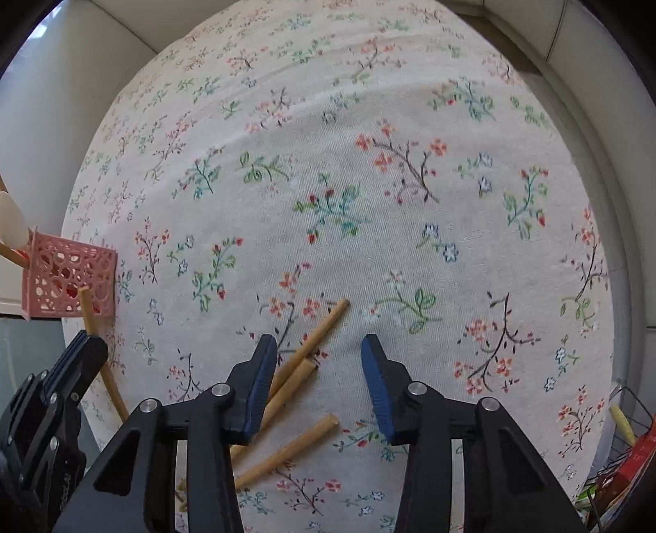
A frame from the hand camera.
Operator: Estimate the real-world distance between the surface at (159, 354) and the surface at (249, 368). Measure in mm. Tell me briefly.
Robot: Close to 129 millimeters.
Operator: Relative to the camera, is the surface at (450, 126) farther off than the surface at (159, 354)?
Robot: no
Operator: Say how far the surface at (239, 380) is from the surface at (251, 208). Measure in mm. Tell me briefly.
Robot: About 107 millimeters, straight-line.
Operator: Does the surface at (249, 368) or the surface at (494, 160) sit farther from the camera? Answer in a sentence.
Robot: My answer is the surface at (494, 160).
Operator: At what distance from the camera does the surface at (239, 380) appear in mm? Answer in a sentence.
Robot: The camera is 82 millimeters from the surface at (239, 380).
Operator: Is it more than 300 millimeters from the camera to the surface at (251, 208)?
Robot: no
